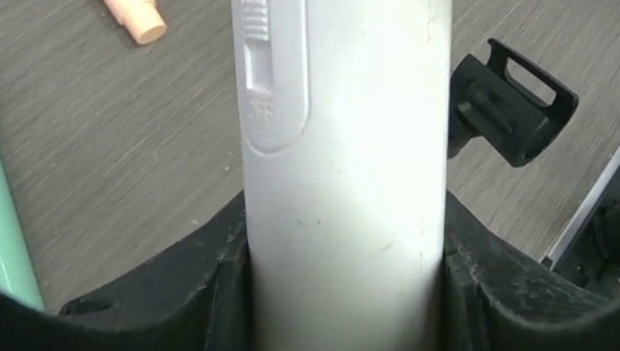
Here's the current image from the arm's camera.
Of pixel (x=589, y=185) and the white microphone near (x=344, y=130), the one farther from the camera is pixel (x=589, y=185).
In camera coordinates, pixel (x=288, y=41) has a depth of 85 mm.
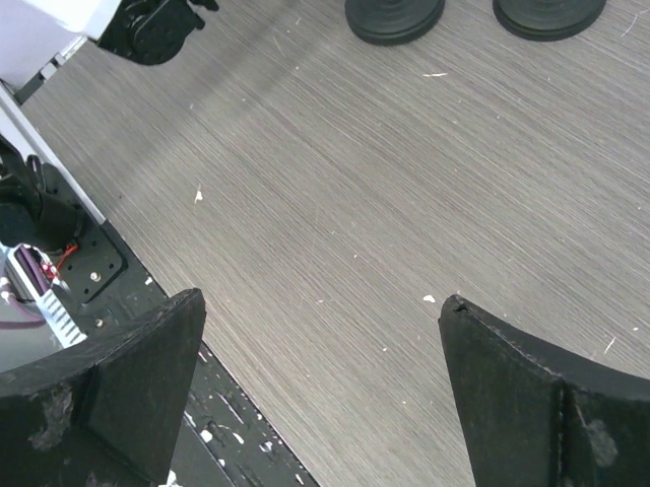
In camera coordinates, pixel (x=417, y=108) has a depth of 464 mm.
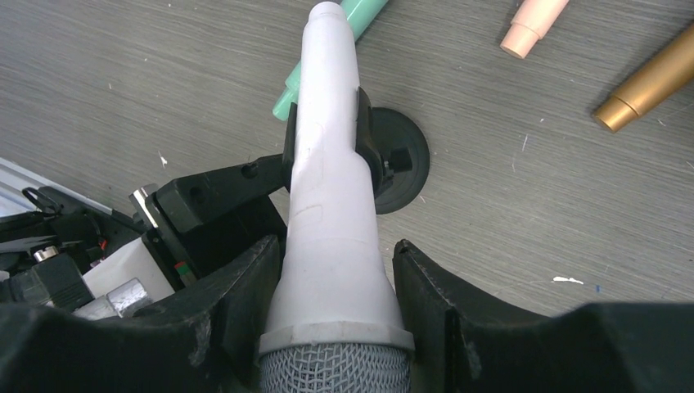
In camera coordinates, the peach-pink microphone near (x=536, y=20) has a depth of 288 mm.
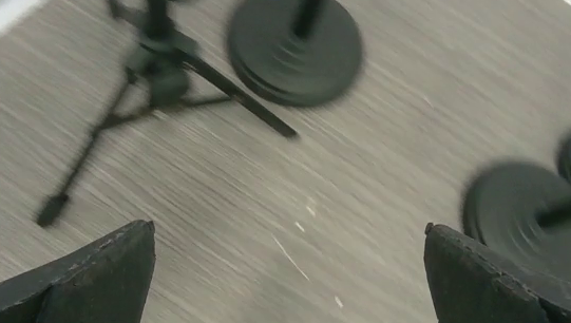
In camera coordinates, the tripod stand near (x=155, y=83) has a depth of 242 mm.
